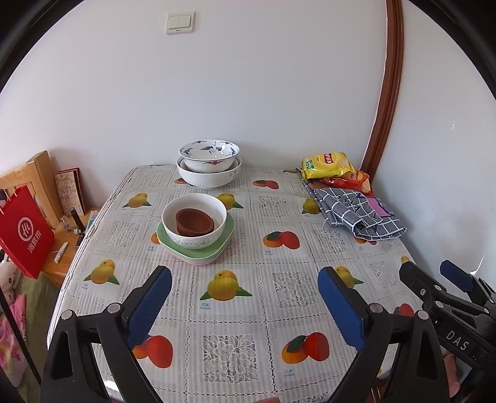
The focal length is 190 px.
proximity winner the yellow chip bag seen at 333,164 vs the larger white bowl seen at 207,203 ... larger white bowl
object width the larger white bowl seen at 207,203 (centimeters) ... 12.0
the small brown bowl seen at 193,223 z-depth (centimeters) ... 34.7
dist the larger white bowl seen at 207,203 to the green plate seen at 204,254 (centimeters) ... 10.8
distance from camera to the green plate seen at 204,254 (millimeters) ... 326
